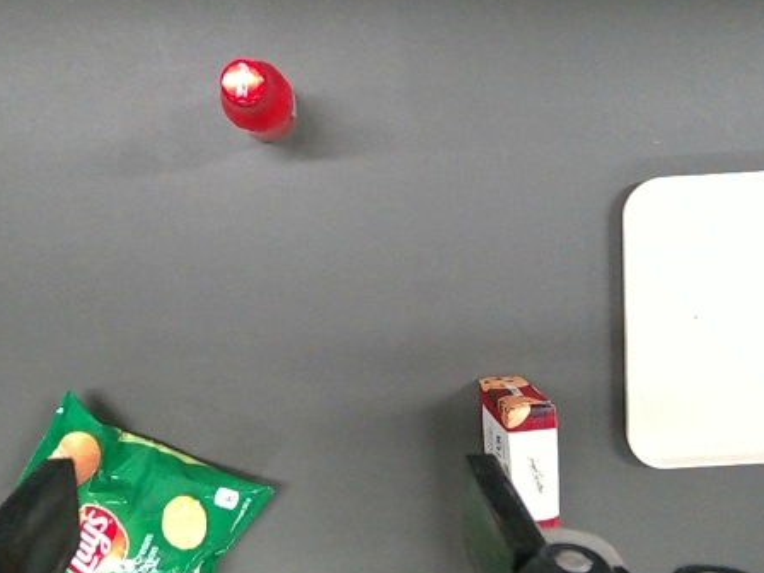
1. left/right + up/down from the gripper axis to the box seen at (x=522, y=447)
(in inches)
Right by 7.1 inches / down by 6.5 inches.
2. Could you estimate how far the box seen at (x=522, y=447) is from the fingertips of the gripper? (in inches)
About 16.3 inches.
